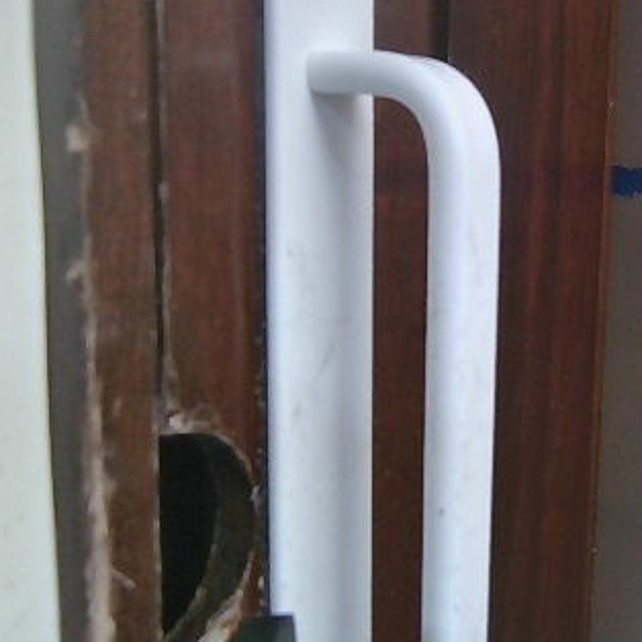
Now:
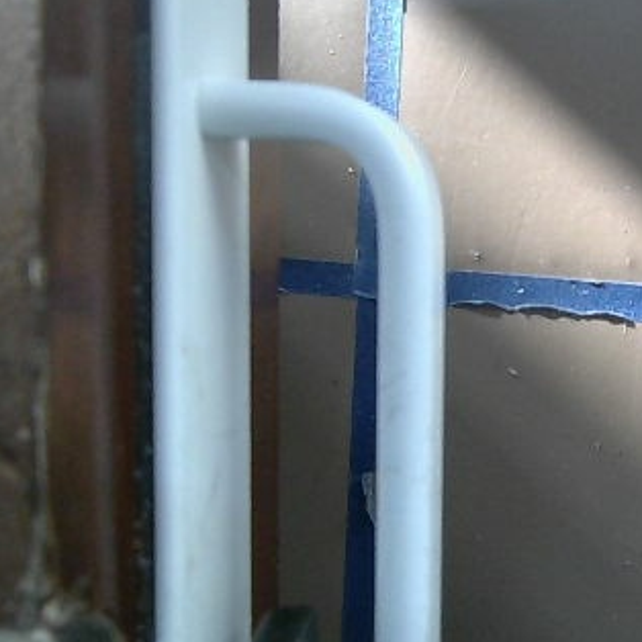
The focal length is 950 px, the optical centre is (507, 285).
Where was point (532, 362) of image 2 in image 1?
out of view
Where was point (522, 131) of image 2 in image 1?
out of view
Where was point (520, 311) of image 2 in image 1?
out of view
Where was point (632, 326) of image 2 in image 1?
out of view
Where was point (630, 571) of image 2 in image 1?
out of view
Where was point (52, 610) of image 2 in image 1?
moved
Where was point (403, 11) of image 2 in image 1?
out of view
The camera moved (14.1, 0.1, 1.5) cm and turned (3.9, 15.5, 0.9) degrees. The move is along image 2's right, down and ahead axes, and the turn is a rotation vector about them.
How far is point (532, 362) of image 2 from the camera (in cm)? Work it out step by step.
In image 1: out of view, so can't triangulate
Estimated depth ≈ 26.0 cm
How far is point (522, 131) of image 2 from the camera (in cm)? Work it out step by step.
In image 1: out of view, so can't triangulate
Estimated depth ≈ 25.6 cm
